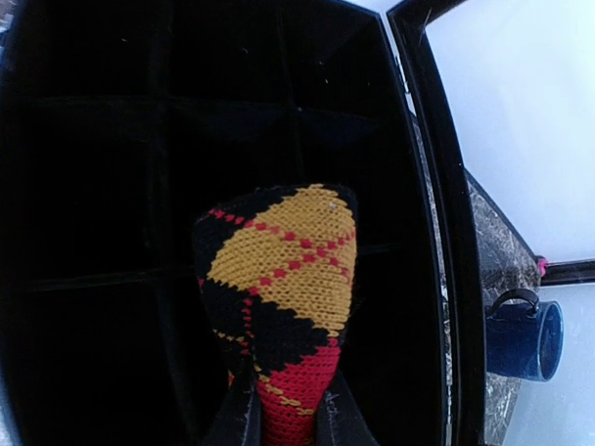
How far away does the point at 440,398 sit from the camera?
0.19 meters

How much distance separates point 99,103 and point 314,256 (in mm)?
136

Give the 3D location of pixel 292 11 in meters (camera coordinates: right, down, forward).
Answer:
(-0.002, -0.140, 0.192)

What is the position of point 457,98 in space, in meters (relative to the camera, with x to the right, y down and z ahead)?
(0.136, -0.105, 0.250)

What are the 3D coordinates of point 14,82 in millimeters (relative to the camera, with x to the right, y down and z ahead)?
(-132, -67, 108)

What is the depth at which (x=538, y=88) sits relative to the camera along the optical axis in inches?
7.89

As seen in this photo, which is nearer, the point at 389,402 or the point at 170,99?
the point at 170,99

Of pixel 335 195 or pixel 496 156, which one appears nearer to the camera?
pixel 335 195

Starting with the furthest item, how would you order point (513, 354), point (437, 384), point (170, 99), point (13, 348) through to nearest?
point (513, 354) > point (437, 384) > point (170, 99) > point (13, 348)

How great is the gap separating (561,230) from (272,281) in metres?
0.51

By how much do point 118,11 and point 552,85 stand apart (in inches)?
11.93

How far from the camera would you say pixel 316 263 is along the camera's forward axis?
71mm

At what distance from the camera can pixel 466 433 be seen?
186 millimetres

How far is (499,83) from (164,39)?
0.24 m

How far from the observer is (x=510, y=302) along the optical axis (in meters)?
0.31

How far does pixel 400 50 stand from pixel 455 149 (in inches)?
3.28

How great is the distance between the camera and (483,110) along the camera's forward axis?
251mm

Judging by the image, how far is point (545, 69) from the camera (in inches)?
7.16

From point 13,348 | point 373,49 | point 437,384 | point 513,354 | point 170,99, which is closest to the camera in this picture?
point 13,348

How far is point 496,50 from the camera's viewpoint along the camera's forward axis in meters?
0.19

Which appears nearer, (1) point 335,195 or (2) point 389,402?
(1) point 335,195

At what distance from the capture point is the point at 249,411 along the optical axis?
0.06 metres

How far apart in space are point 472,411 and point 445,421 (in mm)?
20
